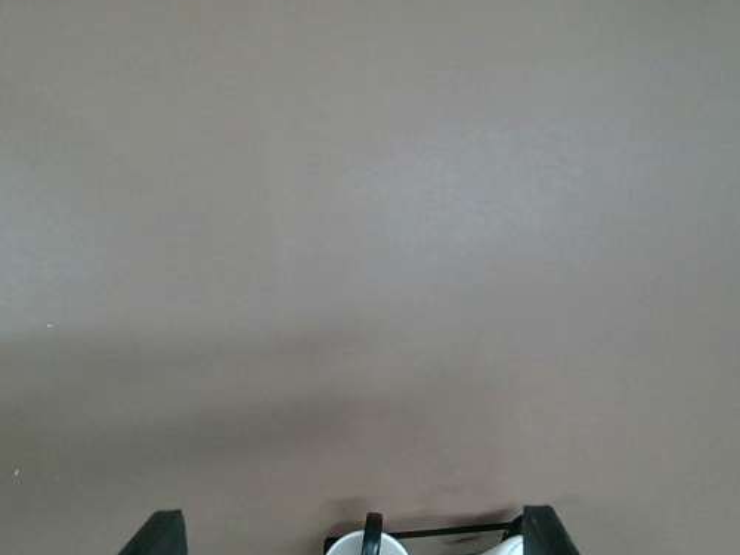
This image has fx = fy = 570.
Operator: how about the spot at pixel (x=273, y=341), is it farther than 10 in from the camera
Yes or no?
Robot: Yes.
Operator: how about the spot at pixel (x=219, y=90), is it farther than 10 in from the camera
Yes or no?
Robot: Yes.
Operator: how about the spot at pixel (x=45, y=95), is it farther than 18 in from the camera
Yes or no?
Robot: Yes.
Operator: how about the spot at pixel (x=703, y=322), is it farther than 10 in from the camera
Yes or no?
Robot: Yes.
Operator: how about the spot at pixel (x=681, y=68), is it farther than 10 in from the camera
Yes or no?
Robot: Yes.
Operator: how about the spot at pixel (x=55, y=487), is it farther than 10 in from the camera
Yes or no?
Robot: Yes.
